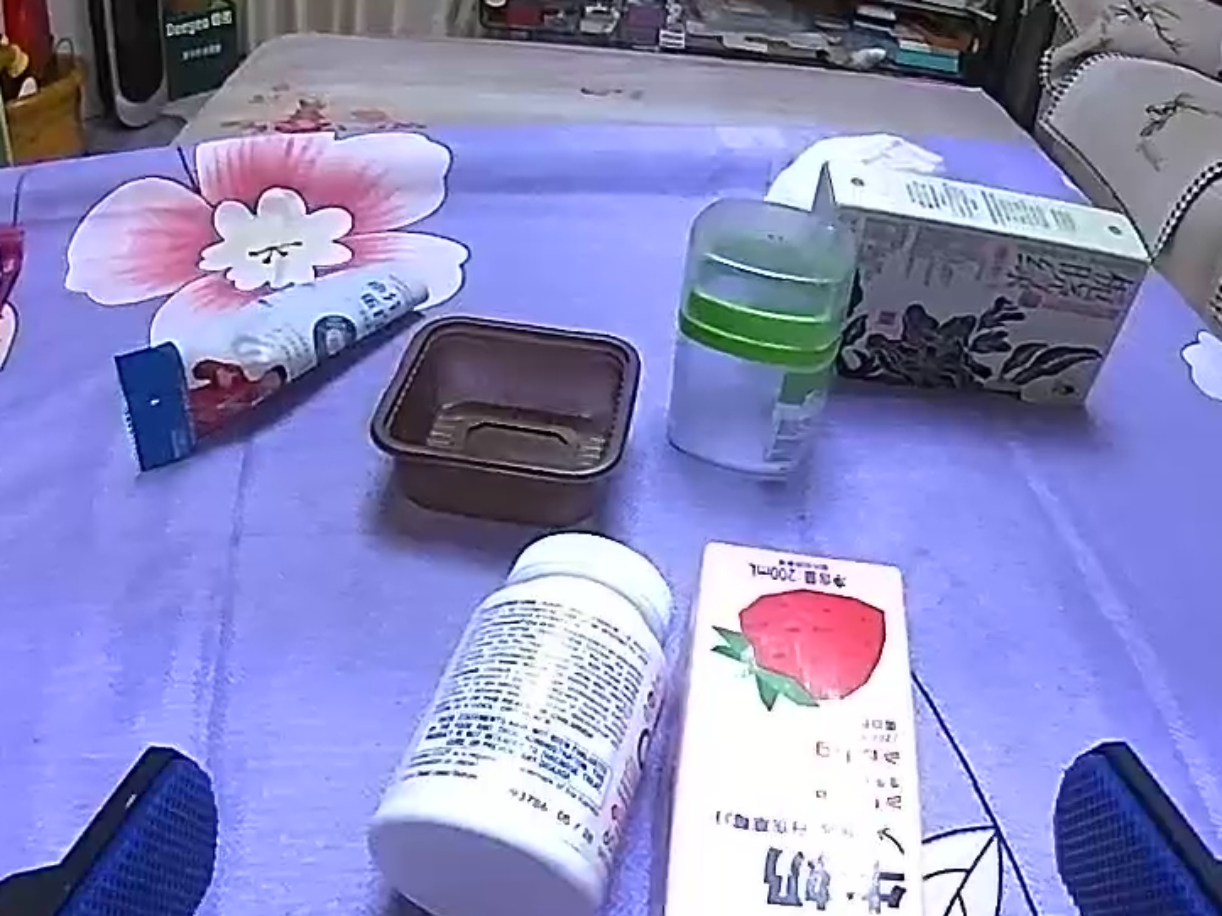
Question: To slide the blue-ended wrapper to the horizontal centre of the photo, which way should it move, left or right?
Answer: Right.

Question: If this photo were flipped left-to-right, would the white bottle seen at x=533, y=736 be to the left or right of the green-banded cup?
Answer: Right.

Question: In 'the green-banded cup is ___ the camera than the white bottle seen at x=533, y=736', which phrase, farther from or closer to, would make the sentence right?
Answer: Farther from.

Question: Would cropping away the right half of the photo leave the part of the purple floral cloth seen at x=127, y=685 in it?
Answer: Yes.

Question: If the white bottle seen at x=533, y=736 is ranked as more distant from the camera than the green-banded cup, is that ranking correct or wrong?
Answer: Wrong.

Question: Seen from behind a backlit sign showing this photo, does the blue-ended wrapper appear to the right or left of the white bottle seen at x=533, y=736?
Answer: Right.

